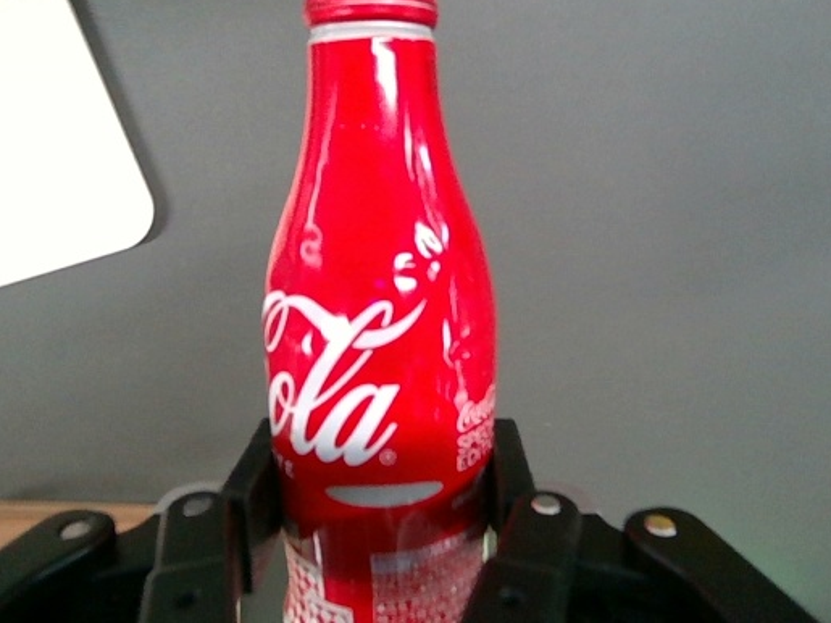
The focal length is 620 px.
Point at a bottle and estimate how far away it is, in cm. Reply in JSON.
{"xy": [376, 320], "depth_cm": 11.4}
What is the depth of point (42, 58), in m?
0.46
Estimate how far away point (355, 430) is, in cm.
11.7
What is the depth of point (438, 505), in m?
0.12
